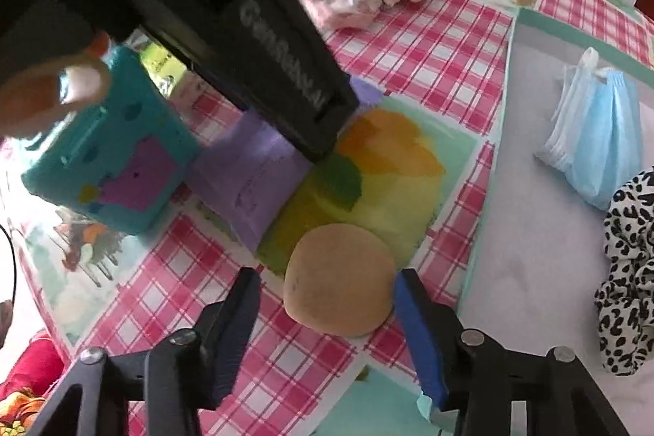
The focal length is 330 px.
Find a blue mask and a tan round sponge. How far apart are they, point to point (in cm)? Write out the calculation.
Blue mask: at (599, 133), depth ≈ 12.5 cm
Tan round sponge: at (339, 282), depth ≈ 12.7 cm
Difference in the image plane ≈ 15.6 cm
Depth difference = 12.7 − 12.5 = 0.2 cm
Straight-line distance = √(difference in the image plane² + depth difference²) = √(15.6² + 0.2²) = 15.6 cm
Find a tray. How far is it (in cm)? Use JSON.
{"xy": [547, 240], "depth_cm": 13.0}
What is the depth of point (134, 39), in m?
0.245
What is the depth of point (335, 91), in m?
0.076
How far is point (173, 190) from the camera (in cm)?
17.3
